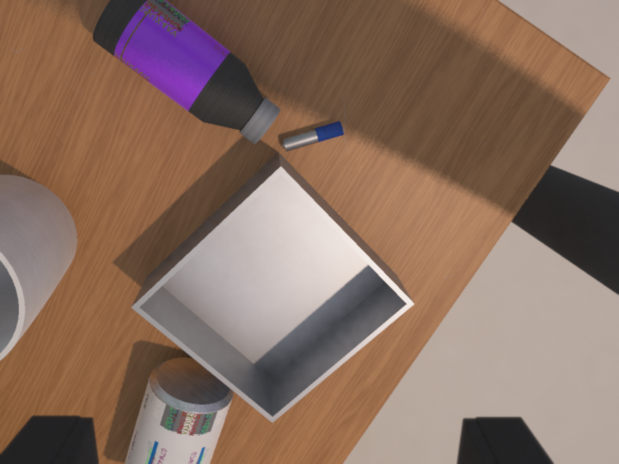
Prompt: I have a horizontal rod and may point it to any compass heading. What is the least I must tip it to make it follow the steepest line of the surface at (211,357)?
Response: 90 deg

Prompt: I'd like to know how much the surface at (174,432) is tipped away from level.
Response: 6 deg

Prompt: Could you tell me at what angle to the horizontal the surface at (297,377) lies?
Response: 90 deg

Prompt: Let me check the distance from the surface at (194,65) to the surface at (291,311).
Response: 20.7 cm

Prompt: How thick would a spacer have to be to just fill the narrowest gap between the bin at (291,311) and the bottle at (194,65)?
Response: 1.9 cm

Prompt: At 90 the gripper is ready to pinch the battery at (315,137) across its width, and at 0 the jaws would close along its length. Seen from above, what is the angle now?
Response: 17 deg

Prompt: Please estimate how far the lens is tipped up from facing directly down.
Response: 20 deg

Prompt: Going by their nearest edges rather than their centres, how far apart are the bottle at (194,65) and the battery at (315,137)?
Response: 1.6 cm

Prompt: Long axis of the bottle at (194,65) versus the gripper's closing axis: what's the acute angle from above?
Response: 37 deg

